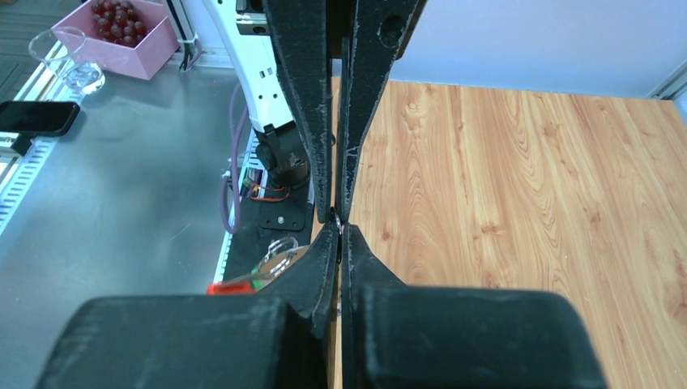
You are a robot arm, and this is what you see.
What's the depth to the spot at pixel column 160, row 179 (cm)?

Somewhere near 58.0 cm.

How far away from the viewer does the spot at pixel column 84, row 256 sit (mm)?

Approximately 510 mm.

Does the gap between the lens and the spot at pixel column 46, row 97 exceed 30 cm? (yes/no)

yes

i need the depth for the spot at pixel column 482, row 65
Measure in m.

0.721 m.

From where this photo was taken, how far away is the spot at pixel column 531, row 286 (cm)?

That's 50.8 cm.

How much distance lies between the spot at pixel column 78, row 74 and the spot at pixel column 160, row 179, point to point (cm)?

They're about 29.9 cm apart.

